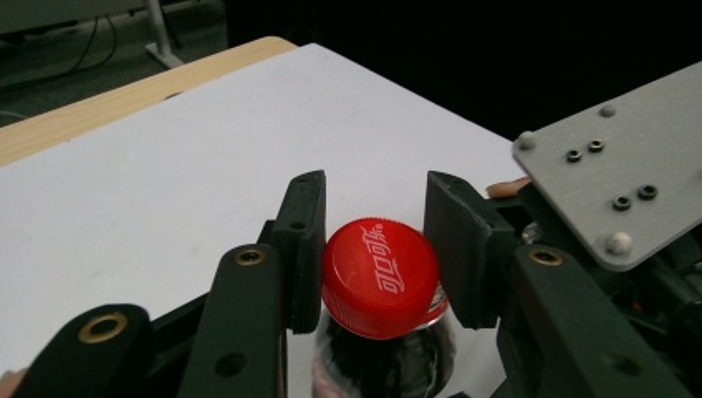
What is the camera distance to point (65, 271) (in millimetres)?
291

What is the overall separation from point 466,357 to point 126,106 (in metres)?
0.494

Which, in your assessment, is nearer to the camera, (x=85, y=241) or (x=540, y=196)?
(x=540, y=196)

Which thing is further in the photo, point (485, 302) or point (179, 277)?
point (179, 277)

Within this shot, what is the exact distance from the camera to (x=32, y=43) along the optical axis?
1646 millimetres

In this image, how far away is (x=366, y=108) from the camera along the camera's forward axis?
1.622 feet

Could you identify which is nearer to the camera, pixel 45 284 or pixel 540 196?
pixel 540 196

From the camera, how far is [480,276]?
3.15 inches

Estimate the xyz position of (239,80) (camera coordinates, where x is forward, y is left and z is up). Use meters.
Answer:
(0.498, 0.156, 0.165)

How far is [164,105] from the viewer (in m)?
0.442

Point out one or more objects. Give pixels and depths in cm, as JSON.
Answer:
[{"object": "cap", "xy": [379, 276], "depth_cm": 8.7}]

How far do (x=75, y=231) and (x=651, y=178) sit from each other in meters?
0.395

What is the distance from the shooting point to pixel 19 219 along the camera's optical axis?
31.5 cm

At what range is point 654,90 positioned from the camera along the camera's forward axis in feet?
0.386

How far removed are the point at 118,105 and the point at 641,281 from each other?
555 mm

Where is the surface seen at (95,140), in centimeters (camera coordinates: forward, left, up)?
(38.9, 27.9, 6.4)

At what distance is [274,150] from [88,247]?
0.659 ft

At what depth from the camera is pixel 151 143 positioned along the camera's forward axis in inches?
15.63
